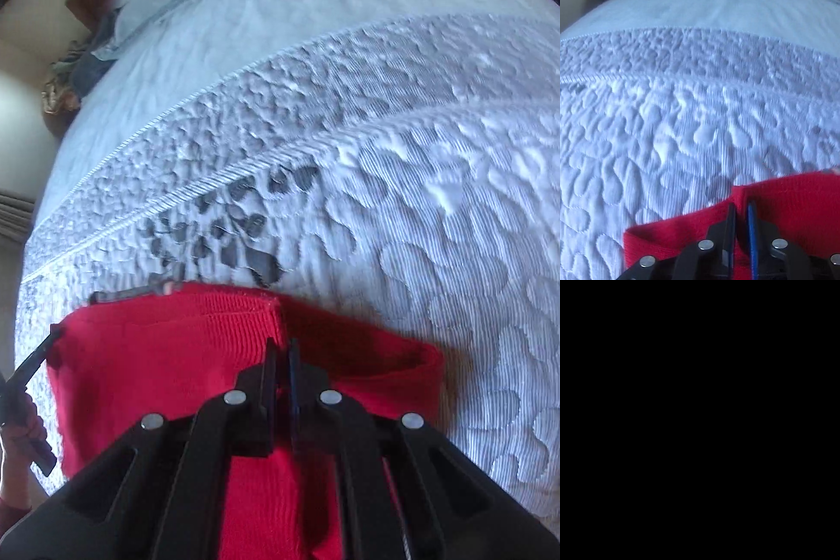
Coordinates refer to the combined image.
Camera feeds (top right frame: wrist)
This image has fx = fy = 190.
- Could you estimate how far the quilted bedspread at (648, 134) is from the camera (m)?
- ~0.168 meters.
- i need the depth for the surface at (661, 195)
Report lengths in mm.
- ~136 millimeters.
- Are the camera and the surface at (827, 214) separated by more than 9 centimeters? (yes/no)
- Yes.
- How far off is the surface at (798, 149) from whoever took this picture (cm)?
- ~16.1 centimeters.
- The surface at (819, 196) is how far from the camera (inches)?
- ~4.9 inches.
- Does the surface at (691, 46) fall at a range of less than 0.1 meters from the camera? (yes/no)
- No.
